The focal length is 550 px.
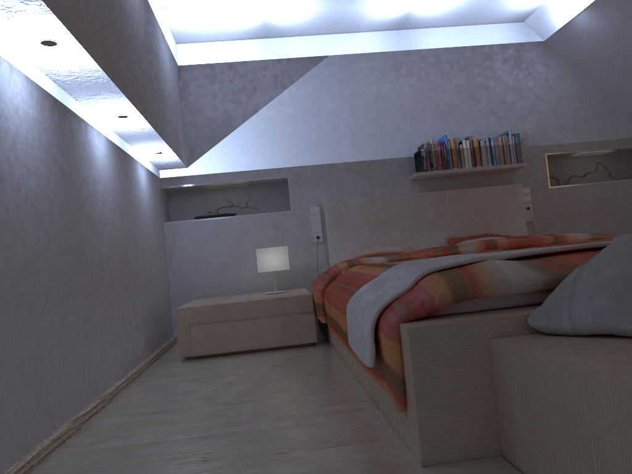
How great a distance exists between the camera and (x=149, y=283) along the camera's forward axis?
11.8ft

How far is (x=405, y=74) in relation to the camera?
4.58m

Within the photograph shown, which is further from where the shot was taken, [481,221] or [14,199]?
[481,221]

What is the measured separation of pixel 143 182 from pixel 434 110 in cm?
242

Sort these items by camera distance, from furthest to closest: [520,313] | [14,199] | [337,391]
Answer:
[337,391]
[14,199]
[520,313]

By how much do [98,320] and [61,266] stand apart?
0.47 m

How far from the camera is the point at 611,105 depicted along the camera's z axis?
186 inches

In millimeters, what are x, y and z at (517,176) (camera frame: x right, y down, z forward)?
(1701, -513, 4619)

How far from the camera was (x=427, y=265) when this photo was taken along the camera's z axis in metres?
1.76

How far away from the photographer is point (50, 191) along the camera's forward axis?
2078 mm

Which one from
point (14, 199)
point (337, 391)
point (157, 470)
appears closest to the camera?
point (157, 470)

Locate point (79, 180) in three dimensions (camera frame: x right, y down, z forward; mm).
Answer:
(-1045, -250, 2422)

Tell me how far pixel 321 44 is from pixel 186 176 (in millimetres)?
1553

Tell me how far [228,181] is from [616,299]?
3.48 m

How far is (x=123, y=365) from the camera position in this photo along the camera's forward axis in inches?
111

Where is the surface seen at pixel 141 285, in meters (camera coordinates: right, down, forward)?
(-1.08, 0.30, 3.39)

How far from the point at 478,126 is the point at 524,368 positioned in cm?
370

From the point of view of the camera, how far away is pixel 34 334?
1.81 metres

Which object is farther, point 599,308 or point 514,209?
point 514,209

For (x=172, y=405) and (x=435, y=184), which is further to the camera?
(x=435, y=184)

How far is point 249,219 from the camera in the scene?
4.41 metres

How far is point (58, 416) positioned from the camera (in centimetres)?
194

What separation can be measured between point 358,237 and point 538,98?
1.98 meters
